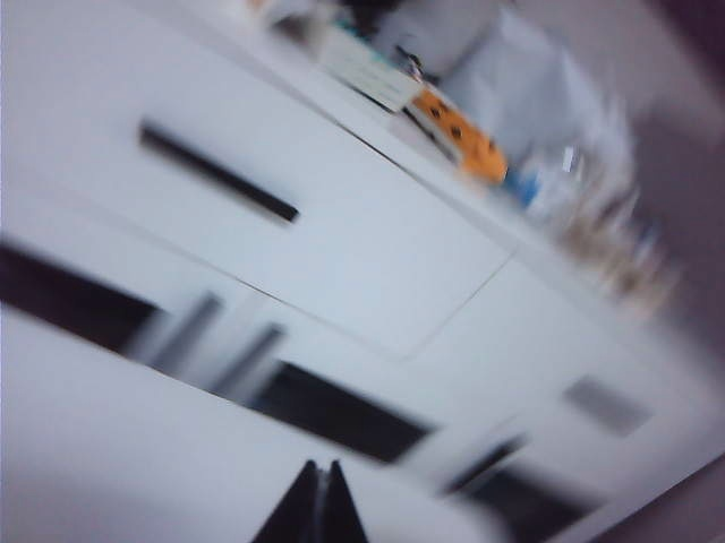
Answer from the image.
Prompt: If I wanted my jaws lined up with the black bar handle at pixel x=152, y=136, how far would I slide sideways? A rough figure will do. Spell it out.
Response: Left: eighteen centimetres.

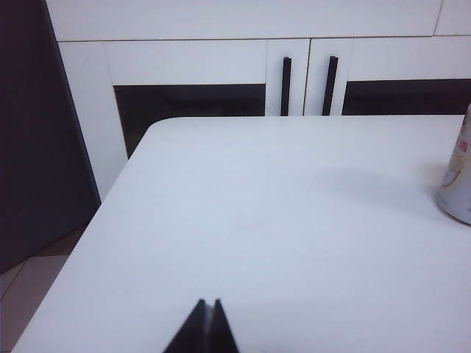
Prompt: If I wanted my jaws lined up with the can at pixel x=453, y=198, how far would I slide sideways? A rough figure will do. Spell it out.
Response: Right: twenty centimetres.

